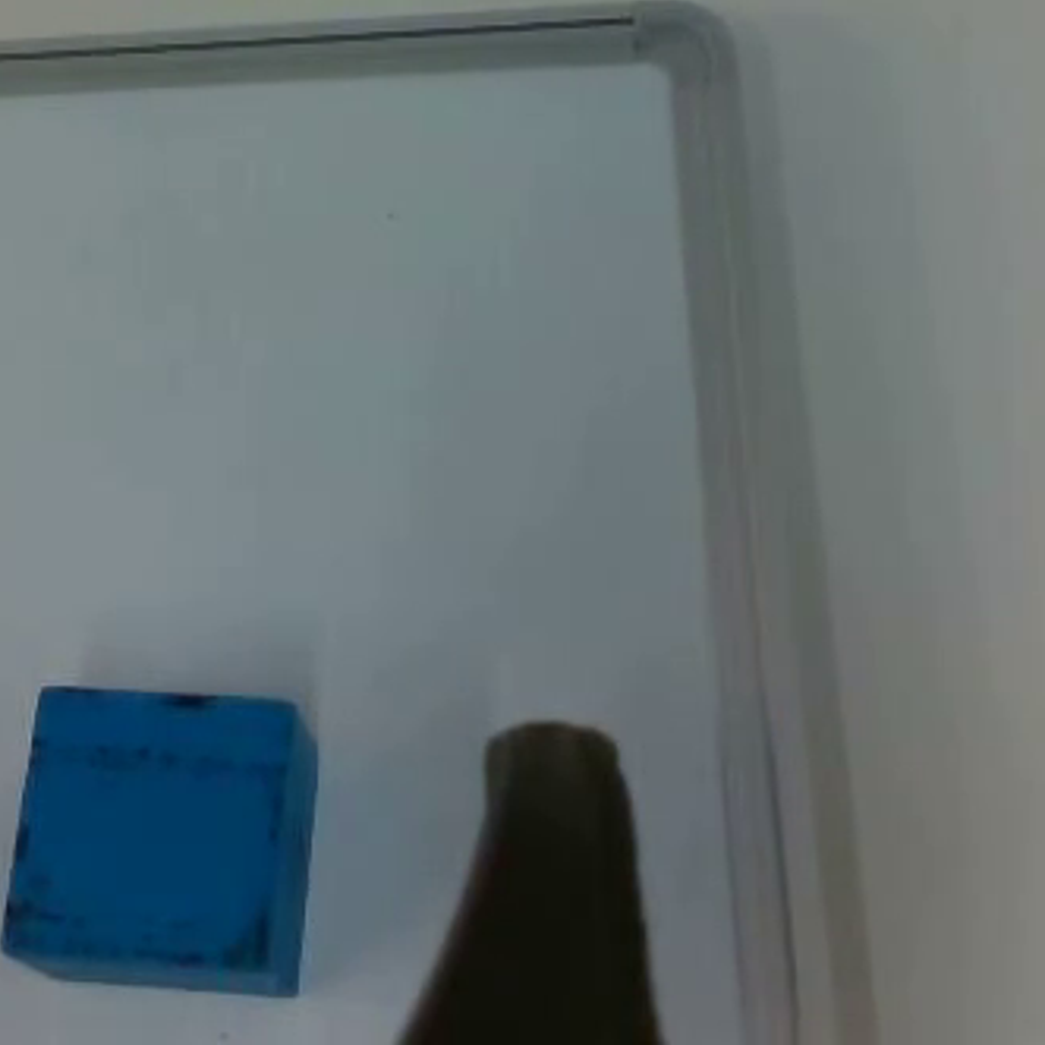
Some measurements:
**how far away is the blue cube @ (162,857) from the camera in this shot
I need it in m. A rough figure will do.**
0.36

**Looking at the picture, what's the actual width of the blue cube @ (162,857) in m? A rough figure will do.**
0.06

